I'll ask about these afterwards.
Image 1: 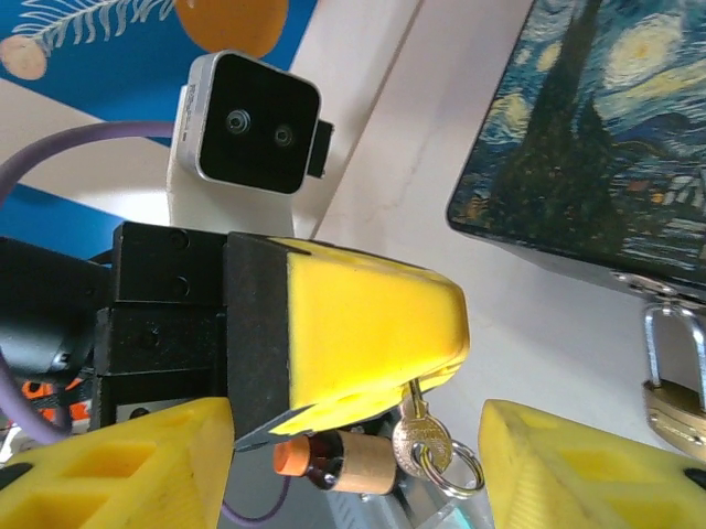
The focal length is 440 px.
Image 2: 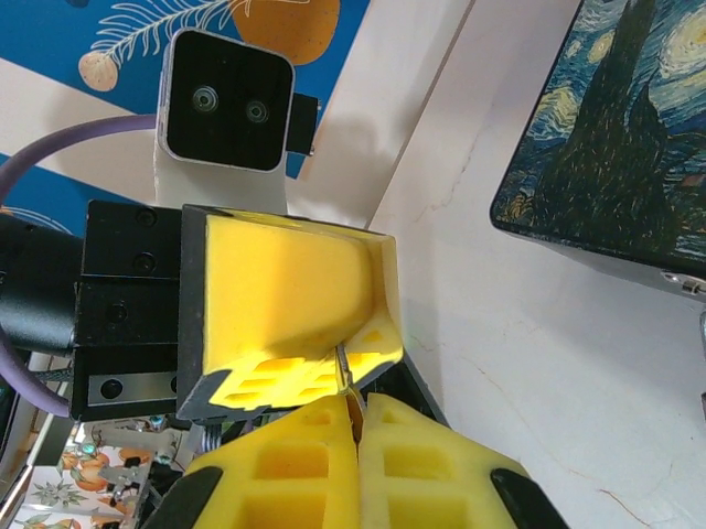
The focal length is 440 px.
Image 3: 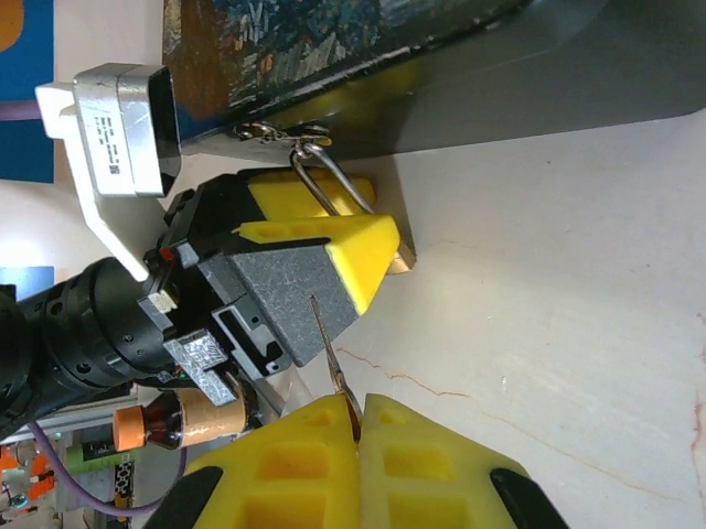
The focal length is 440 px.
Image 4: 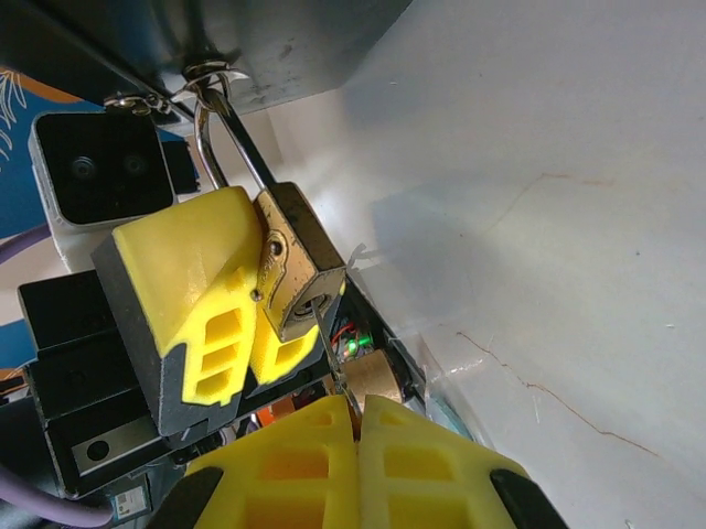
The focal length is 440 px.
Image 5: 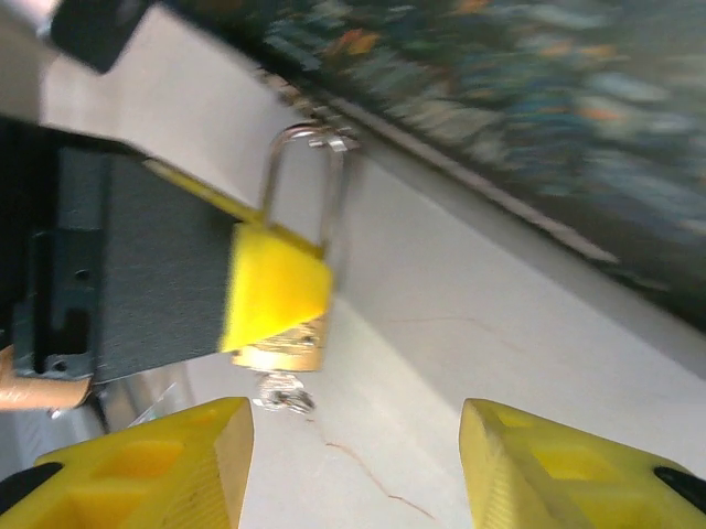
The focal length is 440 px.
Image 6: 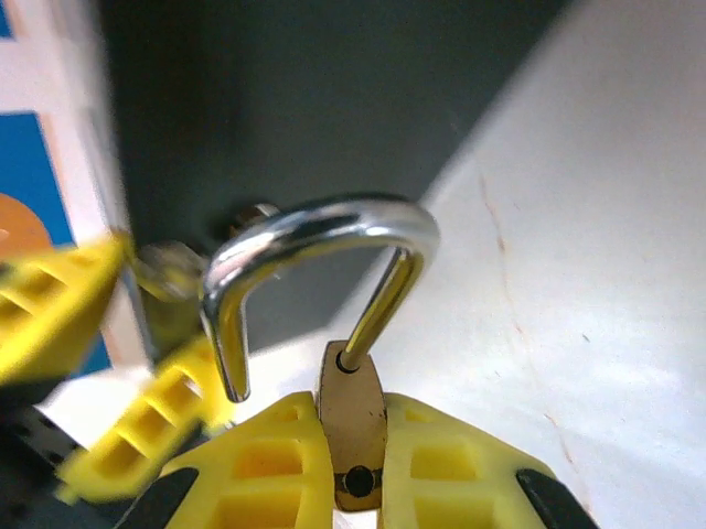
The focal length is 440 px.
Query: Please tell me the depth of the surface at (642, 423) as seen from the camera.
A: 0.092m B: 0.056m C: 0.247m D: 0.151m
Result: A
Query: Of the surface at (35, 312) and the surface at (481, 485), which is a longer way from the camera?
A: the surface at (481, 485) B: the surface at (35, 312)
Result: B
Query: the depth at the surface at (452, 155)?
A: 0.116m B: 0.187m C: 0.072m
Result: A
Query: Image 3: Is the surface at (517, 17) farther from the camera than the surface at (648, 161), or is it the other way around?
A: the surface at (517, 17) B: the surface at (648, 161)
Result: B
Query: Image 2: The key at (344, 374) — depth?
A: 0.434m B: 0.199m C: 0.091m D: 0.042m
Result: C
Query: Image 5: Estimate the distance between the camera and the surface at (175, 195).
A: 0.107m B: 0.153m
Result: A
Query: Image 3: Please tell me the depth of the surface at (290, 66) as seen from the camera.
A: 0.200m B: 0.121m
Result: B
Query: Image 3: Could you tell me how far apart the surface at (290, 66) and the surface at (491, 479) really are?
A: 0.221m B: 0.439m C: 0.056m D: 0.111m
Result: D
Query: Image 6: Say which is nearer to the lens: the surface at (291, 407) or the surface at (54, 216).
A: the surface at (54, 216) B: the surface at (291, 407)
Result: B
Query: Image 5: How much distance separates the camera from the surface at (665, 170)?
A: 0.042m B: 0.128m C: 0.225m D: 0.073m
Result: B
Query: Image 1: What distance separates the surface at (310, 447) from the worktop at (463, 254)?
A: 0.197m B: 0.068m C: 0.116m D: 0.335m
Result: A
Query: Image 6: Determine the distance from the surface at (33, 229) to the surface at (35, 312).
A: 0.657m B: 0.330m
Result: A
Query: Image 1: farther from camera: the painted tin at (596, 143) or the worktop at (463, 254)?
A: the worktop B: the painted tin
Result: A
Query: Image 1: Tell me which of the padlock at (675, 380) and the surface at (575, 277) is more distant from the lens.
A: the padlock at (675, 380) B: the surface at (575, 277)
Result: B
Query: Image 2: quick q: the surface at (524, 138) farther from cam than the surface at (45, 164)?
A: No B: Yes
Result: A
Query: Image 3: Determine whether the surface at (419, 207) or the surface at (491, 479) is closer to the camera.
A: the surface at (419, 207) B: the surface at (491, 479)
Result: B
